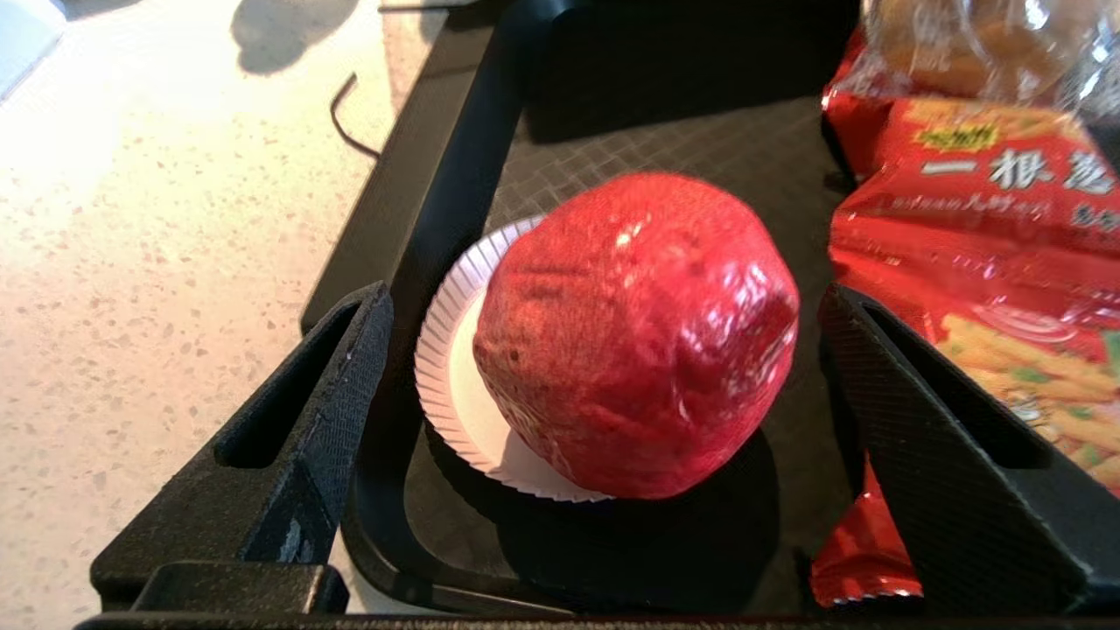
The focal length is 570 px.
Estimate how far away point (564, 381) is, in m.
0.112
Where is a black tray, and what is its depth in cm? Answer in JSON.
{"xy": [612, 88], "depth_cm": 25.0}
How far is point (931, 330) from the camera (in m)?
0.147
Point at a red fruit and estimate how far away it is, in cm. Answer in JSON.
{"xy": [635, 338], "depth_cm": 10.5}
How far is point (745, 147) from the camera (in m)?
0.231
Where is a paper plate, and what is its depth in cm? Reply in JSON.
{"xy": [460, 408], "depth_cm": 16.9}
